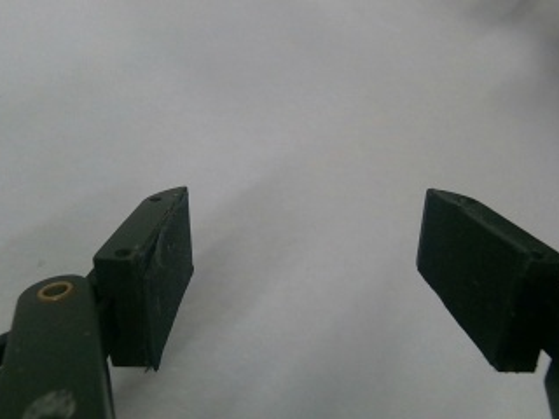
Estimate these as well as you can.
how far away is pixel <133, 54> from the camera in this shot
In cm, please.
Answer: Around 16.4 cm.
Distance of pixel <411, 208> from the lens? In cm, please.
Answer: Around 18.6 cm.
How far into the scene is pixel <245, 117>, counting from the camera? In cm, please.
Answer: Around 17.2 cm.
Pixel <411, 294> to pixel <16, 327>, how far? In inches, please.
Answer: Around 5.8 in.
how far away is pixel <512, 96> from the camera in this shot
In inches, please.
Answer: Around 10.4 in.
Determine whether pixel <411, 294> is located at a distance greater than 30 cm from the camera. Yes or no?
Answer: No.
